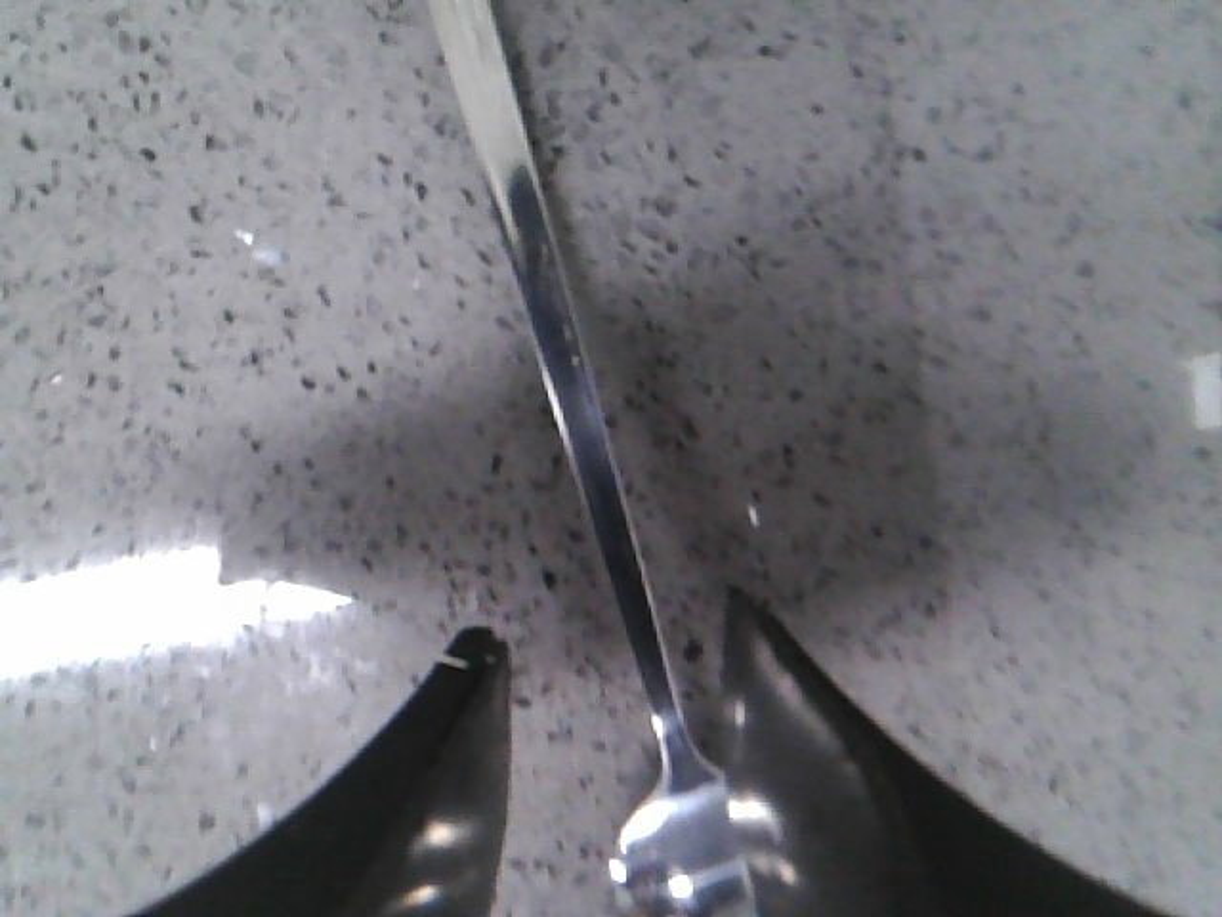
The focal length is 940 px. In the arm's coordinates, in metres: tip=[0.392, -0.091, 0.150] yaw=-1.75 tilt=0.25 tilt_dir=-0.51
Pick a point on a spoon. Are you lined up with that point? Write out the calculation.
Spoon: at (676, 864)
Going straight down, the gripper lands at: (608, 603)
Gap right in the picture ~ 0.011 m
Gap up in the picture ~ -0.047 m
Picture right, in the arm's axes = (cos(yaw), sin(yaw)) = (cos(-1.75), sin(-1.75)) = (-0.178, -0.984)
Picture up, in the arm's axes = (-sin(yaw), cos(yaw)) = (0.984, -0.178)
Move = gap right * picture right + gap up * picture up = 0.011 * (-0.178, -0.984) + (-0.047) * (0.984, -0.178) = (-0.048, -0.002) m
New position = tip + move = (0.392, -0.091) + (-0.048, -0.002) = (0.344, -0.093) m
Distance to move = sqrt((-0.048)**2 + (-0.002)**2) = 0.048 m
Lined up (within 0.02 m)? 0.048 >= 0.02, so no
